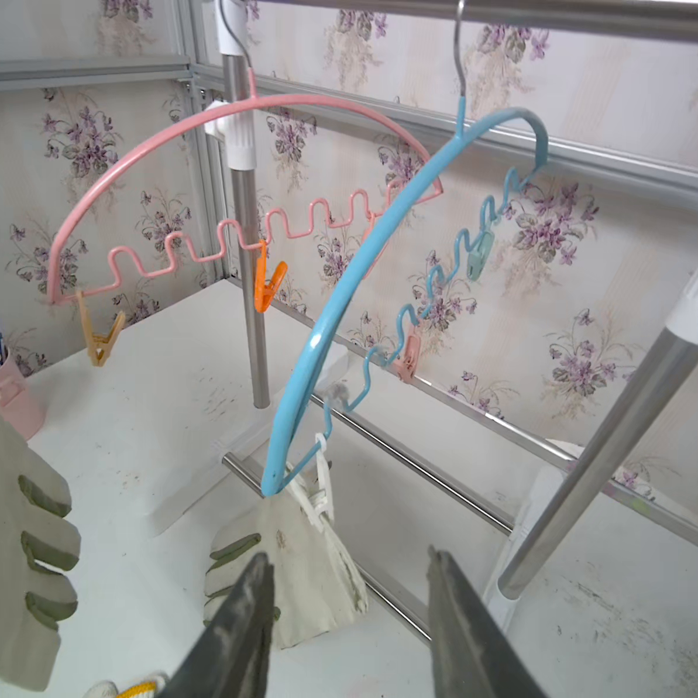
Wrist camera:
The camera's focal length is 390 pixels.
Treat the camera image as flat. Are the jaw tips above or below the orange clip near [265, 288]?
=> Below.
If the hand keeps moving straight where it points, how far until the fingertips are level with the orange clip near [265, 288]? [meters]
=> 0.357 m.
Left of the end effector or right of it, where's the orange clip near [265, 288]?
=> Left.
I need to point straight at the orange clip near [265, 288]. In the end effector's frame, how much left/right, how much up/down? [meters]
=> Left: 0.092 m and down: 0.052 m.
